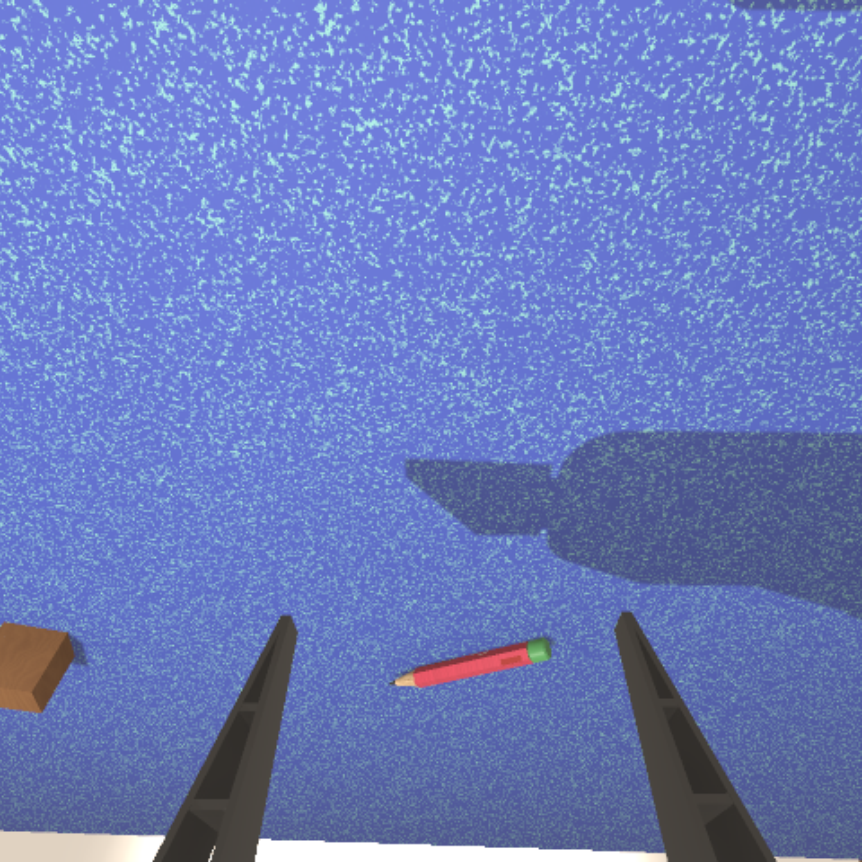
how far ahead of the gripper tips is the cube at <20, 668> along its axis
The approach depth from the fingertips to the cube at <20, 668> is about 51 mm.

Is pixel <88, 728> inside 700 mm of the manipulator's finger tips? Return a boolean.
True

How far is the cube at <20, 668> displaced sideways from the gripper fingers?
The sideways correction needed to align the end effector with the cube at <20, 668> is 214 mm to the left.

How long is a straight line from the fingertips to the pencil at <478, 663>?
The pencil at <478, 663> is located 161 mm from the end effector's fingertips.

